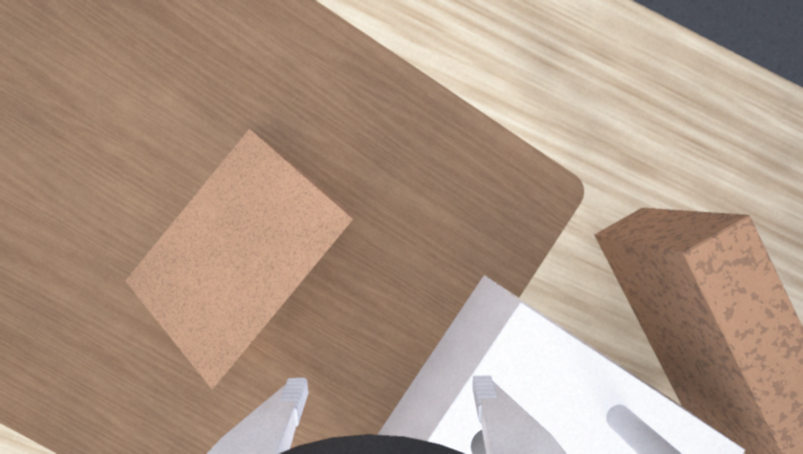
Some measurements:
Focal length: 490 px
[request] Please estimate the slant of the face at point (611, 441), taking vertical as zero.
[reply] 90 degrees
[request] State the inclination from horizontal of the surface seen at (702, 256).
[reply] 0 degrees
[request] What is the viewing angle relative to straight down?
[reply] 6 degrees
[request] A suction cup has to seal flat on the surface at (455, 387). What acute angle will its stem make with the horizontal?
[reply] 0 degrees
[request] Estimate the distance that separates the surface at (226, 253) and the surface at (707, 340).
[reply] 241 mm
